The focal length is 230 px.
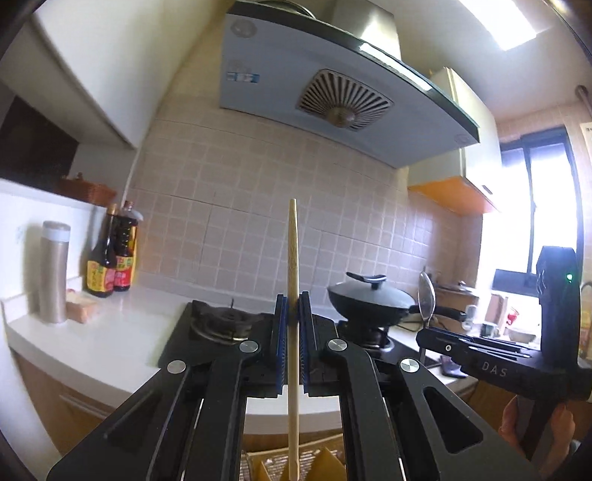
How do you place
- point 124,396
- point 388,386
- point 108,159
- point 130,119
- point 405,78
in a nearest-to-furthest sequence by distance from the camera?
point 388,386 < point 124,396 < point 405,78 < point 130,119 < point 108,159

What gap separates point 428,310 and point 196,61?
1.222m

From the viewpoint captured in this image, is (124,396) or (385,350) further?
(385,350)

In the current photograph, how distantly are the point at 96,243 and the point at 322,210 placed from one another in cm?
85.0

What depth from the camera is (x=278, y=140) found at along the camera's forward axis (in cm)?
89.4

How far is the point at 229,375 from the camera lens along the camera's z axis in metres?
0.066

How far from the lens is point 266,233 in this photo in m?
0.885

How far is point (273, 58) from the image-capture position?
52.4cm

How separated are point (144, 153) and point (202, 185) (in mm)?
295

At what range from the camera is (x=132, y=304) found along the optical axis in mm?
531

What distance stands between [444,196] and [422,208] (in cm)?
14.3

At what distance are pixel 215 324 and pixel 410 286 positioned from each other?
1000mm

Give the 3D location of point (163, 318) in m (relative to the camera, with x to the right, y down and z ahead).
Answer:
(-0.356, 0.207, 0.524)

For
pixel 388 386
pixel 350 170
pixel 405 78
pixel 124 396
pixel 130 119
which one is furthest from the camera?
pixel 350 170

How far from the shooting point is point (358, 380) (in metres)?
0.063

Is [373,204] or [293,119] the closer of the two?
[293,119]

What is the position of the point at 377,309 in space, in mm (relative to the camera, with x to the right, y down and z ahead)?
(224, 189, 589)

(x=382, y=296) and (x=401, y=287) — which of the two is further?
(x=401, y=287)

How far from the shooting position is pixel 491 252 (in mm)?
1125

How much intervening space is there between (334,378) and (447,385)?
600 mm

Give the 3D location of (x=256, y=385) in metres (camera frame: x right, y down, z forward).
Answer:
(-0.014, 0.050, 0.067)

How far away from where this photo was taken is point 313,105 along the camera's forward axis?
2.518ft

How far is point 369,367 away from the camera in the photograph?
0.229 ft
